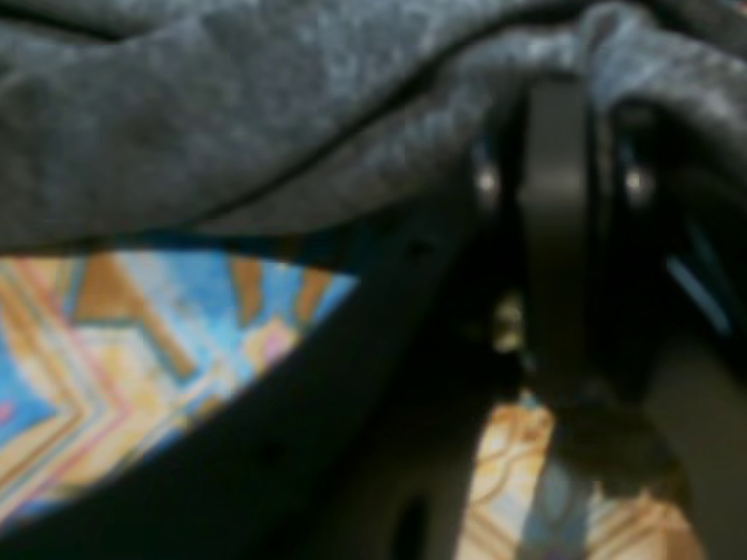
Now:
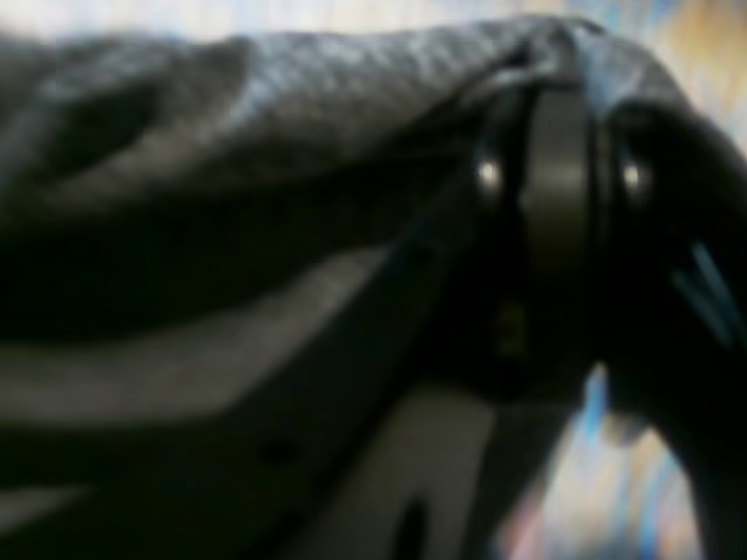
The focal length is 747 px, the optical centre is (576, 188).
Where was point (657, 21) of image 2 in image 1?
out of view
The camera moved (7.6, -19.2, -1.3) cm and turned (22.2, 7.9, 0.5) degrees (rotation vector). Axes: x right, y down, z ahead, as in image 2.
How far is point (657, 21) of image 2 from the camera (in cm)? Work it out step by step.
Match in image 1: out of view, so can't triangulate
Depth by eye ~ 57.7 cm
